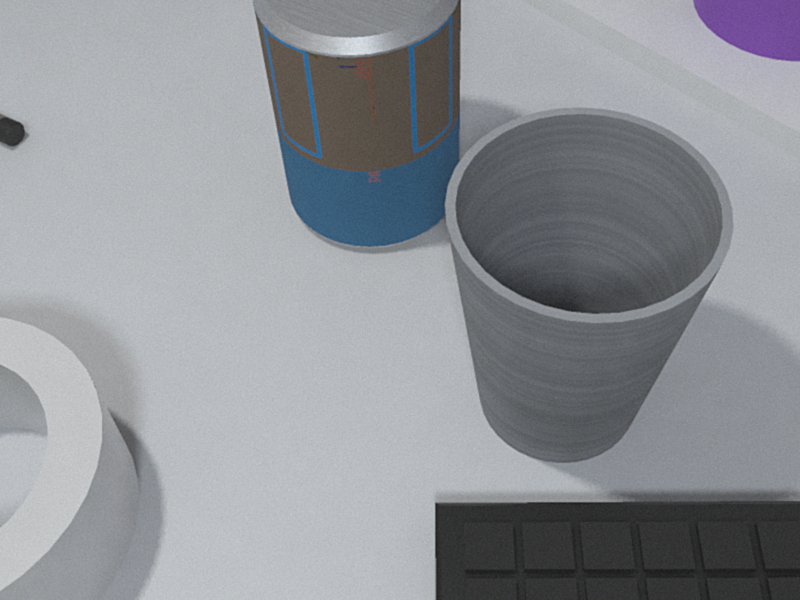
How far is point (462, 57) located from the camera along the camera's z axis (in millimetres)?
499

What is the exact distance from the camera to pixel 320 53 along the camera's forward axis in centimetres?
34.6

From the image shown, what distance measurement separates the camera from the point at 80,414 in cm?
33.3

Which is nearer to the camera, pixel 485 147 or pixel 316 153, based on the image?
pixel 485 147

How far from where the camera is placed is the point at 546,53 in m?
0.50

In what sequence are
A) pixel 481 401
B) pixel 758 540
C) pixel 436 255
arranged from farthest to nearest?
pixel 436 255 → pixel 481 401 → pixel 758 540

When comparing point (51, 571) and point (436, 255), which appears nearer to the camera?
point (51, 571)

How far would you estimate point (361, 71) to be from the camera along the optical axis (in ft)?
1.15

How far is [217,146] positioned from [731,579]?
0.29 metres

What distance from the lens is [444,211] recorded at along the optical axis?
431 mm

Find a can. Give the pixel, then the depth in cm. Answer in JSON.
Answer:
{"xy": [365, 112], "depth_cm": 36.5}

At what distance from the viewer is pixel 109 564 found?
1.127 feet

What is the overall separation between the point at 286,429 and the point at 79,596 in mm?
92

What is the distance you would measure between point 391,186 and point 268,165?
87 millimetres

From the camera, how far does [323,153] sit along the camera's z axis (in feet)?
1.27

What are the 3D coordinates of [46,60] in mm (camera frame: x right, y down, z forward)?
(-175, -119, 510)

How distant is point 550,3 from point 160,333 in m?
0.25

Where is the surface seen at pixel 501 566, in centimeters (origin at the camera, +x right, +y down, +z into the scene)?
(3.2, 8.5, 32.9)
